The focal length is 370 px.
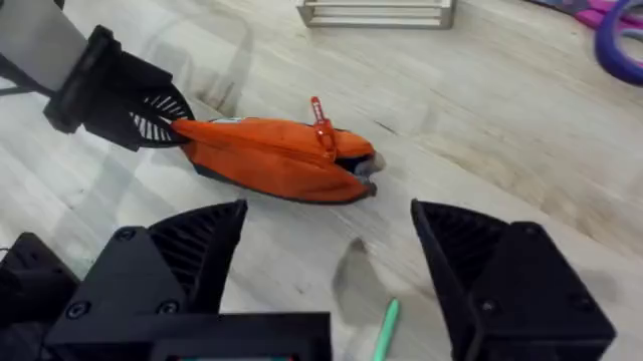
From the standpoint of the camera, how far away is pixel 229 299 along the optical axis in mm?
432

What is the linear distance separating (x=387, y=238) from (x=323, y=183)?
3.93 inches

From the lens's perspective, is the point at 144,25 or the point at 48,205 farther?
the point at 144,25

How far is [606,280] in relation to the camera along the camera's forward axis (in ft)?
1.13

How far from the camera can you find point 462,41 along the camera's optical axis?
1.430 feet

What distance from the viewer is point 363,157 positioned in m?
0.38

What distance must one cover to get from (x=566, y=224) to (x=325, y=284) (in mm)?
254

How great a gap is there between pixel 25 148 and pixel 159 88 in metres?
0.34

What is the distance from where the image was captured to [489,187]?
1.278ft

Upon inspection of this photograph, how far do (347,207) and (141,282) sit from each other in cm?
31.6

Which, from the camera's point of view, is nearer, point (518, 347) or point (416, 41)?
point (518, 347)

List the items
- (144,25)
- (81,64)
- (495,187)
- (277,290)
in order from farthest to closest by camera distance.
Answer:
(144,25) → (277,290) → (495,187) → (81,64)

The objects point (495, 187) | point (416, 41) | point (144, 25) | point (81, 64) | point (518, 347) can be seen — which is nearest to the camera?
point (518, 347)

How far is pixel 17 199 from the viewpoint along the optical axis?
550 millimetres

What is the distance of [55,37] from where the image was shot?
31.1 cm

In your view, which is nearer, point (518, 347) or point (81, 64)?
point (518, 347)

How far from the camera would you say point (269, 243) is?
436 millimetres

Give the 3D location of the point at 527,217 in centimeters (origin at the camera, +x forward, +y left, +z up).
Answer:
(37.3, -20.5, -4.3)

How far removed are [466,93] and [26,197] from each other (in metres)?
0.63

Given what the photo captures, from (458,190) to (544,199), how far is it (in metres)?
0.08

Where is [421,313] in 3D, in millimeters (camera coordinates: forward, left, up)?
(377, -98, -142)

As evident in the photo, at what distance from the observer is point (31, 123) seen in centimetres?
57.8

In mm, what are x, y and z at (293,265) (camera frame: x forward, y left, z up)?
(422, 37, -104)
